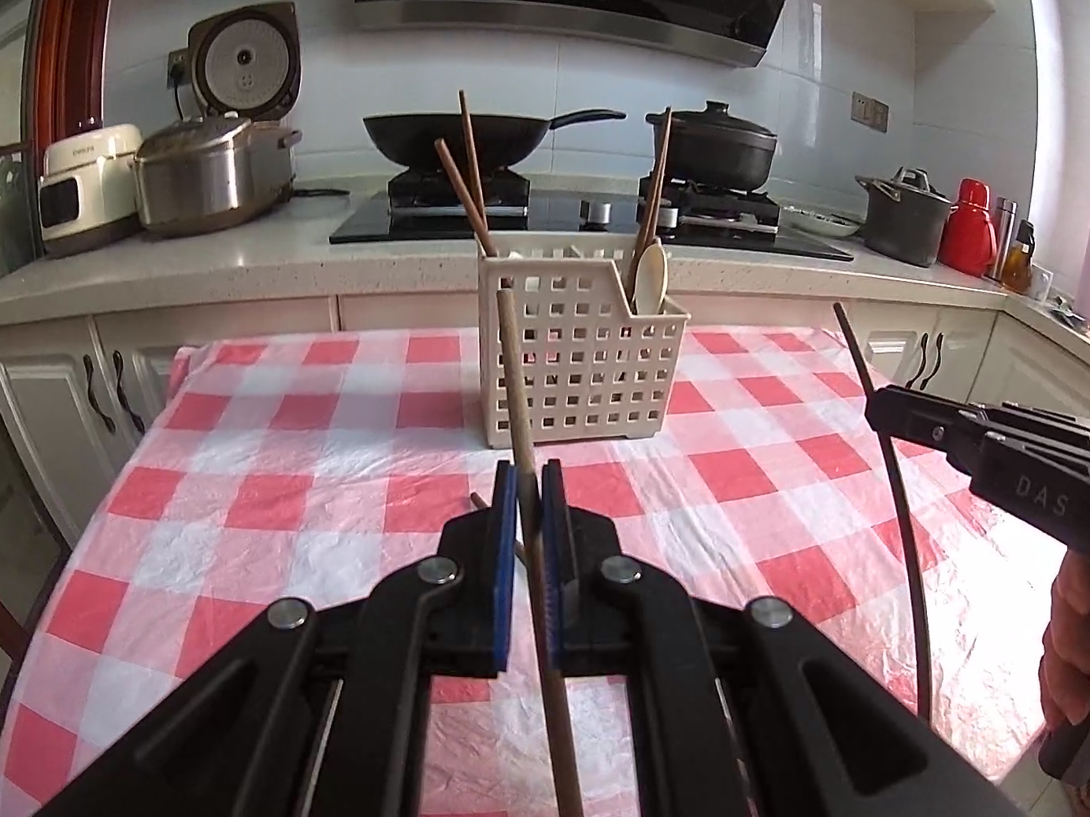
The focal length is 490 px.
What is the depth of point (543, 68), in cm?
93.9
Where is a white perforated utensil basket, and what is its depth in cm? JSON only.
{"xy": [599, 367], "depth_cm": 34.2}
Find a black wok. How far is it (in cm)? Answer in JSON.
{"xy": [402, 135], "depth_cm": 64.4}
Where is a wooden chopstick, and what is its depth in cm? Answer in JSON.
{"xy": [555, 722], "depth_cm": 9.2}
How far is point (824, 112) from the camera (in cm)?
106.2
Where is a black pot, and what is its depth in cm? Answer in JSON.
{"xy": [717, 149], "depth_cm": 71.0}
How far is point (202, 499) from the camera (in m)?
0.279
